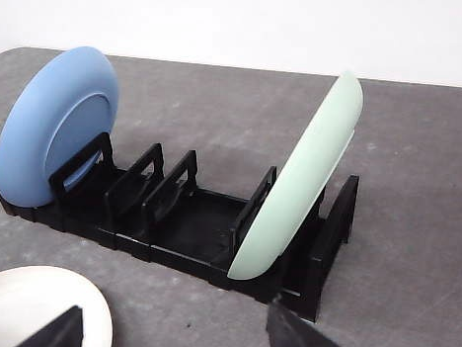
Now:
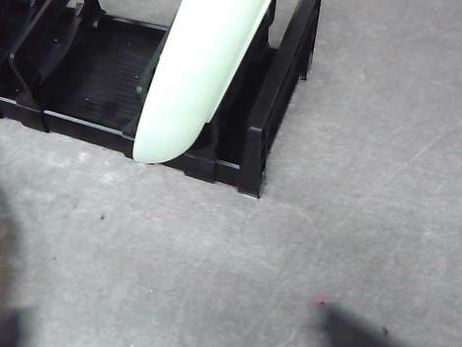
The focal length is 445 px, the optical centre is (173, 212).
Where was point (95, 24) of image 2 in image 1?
[190, 194]
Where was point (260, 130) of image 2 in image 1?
[319, 260]
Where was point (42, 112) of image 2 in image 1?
[150, 246]
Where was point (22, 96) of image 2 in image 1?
[136, 234]
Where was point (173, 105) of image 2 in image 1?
[267, 230]
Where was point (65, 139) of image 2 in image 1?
[162, 268]
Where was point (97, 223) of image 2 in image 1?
[184, 329]
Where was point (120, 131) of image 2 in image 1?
[208, 263]
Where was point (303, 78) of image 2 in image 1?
[345, 241]
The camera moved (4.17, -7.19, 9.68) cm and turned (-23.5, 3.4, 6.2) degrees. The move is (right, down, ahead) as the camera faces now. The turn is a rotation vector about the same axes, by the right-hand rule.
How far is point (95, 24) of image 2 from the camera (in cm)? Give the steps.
In image 1: (190, 194)
Lens distortion: small
Without the rotation = (190, 194) rotated by (23.5, -3.4, -6.2) degrees = (151, -3)
Disparity in x = 151 - 95 = 56 px
Pixels from centre = 151 - 173 = -22 px
Depth = (focal length * move right - pixels from centre * move ahead) / disparity = (445 * 4.17 - (-22) * 9.68) / 56 = (1855.65 - (-212.96)) / 56 = 2068.61 / 56 = 36.9 cm
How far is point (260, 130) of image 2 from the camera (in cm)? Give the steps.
In image 1: (319, 260)
Lens distortion: small
Without the rotation = (319, 260) rotated by (23.5, -3.4, -6.2) degrees = (291, 59)
Disparity in y = 59 - 130 = -71 px
Pixels from centre = 59 - 212 = -153 px
Depth = (focal length * move down - pixels from centre * move ahead) / disparity = (445 * (-7.19) - (-153) * 9.68) / (-71) = (-3199.55 - (-1481.04)) / (-71) = -1718.51 / (-71) = 24.2 cm
